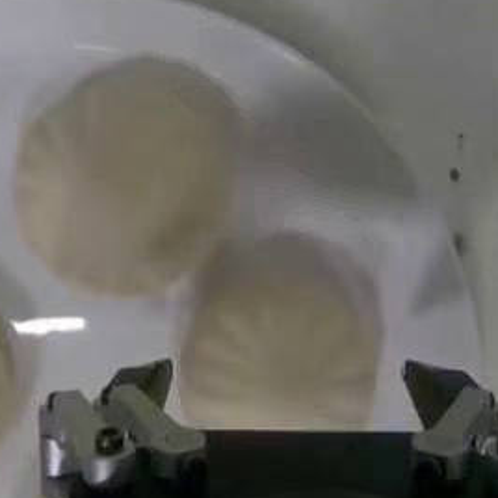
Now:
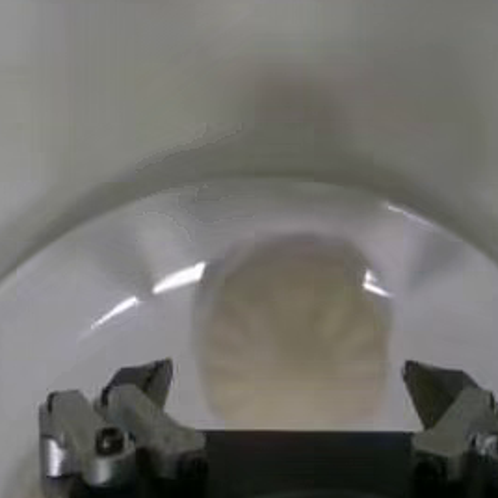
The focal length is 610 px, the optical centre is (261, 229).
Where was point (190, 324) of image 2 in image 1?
[17, 157]
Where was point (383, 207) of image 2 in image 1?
[234, 32]
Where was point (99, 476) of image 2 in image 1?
on the gripper
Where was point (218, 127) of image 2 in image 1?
out of view
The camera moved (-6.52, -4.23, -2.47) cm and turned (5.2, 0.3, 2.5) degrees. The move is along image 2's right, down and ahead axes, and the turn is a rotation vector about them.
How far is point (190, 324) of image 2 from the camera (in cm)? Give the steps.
Match in image 1: (17, 157)
Lens distortion: small
With the camera's turn undone = (17, 157) rotated by (-5.2, -0.3, -2.5) degrees = (13, 223)
Parallax in x = 13 - 190 = -177 px
Pixels from centre = 13 - 261 = -248 px
Depth = (focal length * move right - pixels from centre * move ahead) / parallax = (610 * (-6.52) - (-248) * (-2.47)) / (-177) = (-3977.2 - 612.56) / (-177) = -4589.76 / (-177) = 25.9 cm
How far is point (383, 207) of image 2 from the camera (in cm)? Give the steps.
Match in image 1: (234, 32)
Lens distortion: small
With the camera's turn undone = (234, 32) rotated by (-5.2, -0.3, -2.5) degrees = (224, 93)
Parallax in x = 224 - 383 = -159 px
Pixels from centre = 224 - 261 = -37 px
Depth = (focal length * move right - pixels from centre * move ahead) / parallax = (610 * (-6.52) - (-37) * (-2.47)) / (-159) = (-3977.2 - 91.39) / (-159) = -4068.59 / (-159) = 25.6 cm
